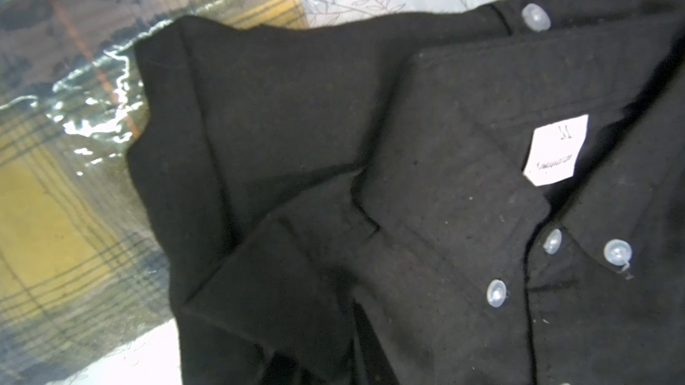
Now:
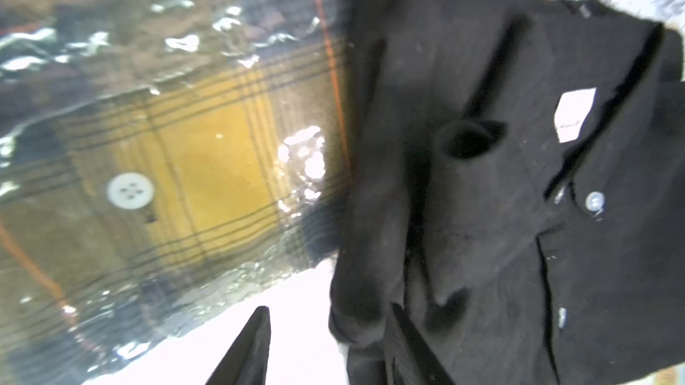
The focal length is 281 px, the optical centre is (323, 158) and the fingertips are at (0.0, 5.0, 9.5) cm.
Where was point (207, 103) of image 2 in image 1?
out of view
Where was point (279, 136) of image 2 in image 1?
[77, 186]
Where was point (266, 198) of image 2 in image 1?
[88, 250]
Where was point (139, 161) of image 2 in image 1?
out of view
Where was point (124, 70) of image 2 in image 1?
out of view
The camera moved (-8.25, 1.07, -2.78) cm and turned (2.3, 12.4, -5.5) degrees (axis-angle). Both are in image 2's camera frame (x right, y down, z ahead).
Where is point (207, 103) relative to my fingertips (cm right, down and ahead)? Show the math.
In image 1: out of view, so can't triangulate
Depth by eye ≈ 8.9 cm
Right of the camera = (x - centre x) * depth / focal length = (207 - 323) * 8.9 / 281 = -3.7 cm
Down from the camera = (y - centre y) * depth / focal length = (103 - 158) * 8.9 / 281 = -1.7 cm
Offset = (right, down, depth) - fingertips = (-3.7, -1.7, 8.9) - (0.0, 5.0, 9.5) = (-3.7, -6.7, -0.6) cm
If I closed now, would that point be between the fingertips? no
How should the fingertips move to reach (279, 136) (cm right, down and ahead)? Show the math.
In image 1: (77, 186)
Lens distortion: small
With the camera's turn undone = (77, 186) rotated by (-2.3, -12.4, 5.5) degrees = (-62, 173)
Disparity in x = -62 - 279 = -341 px
Pixels from centre = -62 - 323 = -385 px
Depth = (focal length * move right - pixels from centre * move ahead) / disparity = (281 * (-8.25) - (-385) * (-2.78)) / (-341) = (-2318.25 - 1070.3) / (-341) = -3388.55 / (-341) = 9.9 cm
Right of the camera = (x - centre x) * depth / focal length = (279 - 323) * 9.9 / 281 = -1.6 cm
Down from the camera = (y - centre y) * depth / focal length = (136 - 158) * 9.9 / 281 = -0.8 cm
Offset = (right, down, depth) - fingertips = (-1.6, -0.8, 9.9) - (0.0, 5.0, 9.5) = (-1.6, -5.8, 0.4) cm
If I closed now, would that point be between the fingertips? no
